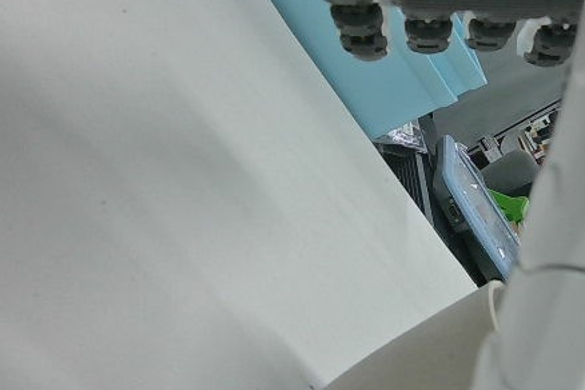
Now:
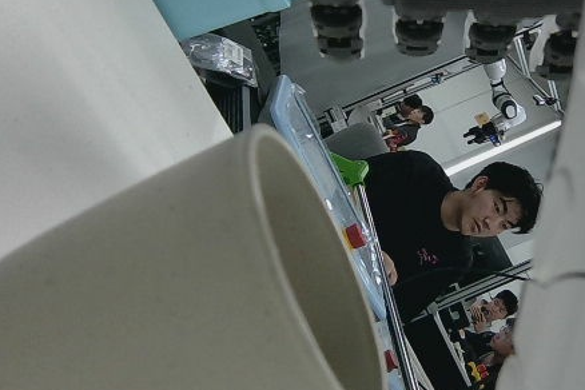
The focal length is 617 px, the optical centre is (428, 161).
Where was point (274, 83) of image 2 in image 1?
[440, 144]
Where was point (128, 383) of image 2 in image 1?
out of view
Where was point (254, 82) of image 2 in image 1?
[424, 148]
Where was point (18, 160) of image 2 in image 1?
[305, 283]
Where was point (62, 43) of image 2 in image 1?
[309, 180]
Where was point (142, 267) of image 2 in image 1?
out of view
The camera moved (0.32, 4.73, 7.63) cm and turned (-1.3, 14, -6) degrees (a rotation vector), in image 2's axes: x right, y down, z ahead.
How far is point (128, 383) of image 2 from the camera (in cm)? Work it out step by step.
In image 1: out of view, so can't triangulate
Estimated depth ≈ 11.6 cm
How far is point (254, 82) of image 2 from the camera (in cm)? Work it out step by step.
In image 1: (424, 148)
Lens distortion: small
Corrected for the turn = (424, 148) rotated by (1.3, -14, 6) degrees = (272, 125)
Disparity in y = 125 - 82 = 43 px
Pixels from centre = 125 - 161 = -36 px
Depth = (focal length × move down - pixels from centre × move ahead) / disparity = (617 × 4.73 - (-36) × 7.63) / 43 = (2918.41 - (-274.68)) / 43 = 3193.09 / 43 = 74.3 cm
